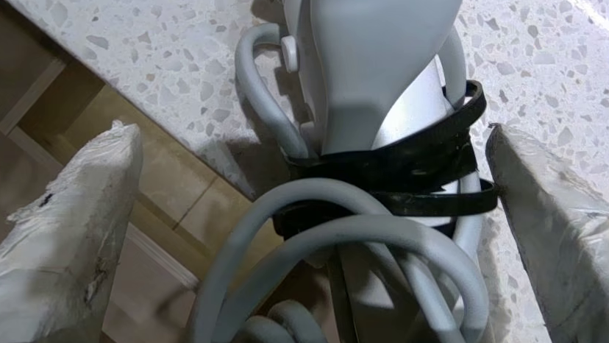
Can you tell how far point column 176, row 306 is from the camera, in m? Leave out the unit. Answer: 0.675
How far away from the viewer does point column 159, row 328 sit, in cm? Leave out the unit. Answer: 67.1
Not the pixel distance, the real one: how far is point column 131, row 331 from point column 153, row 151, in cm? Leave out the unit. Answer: 26.6
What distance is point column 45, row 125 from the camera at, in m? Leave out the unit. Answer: 0.618
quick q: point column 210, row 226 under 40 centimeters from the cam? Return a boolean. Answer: false
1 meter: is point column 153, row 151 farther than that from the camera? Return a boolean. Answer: false
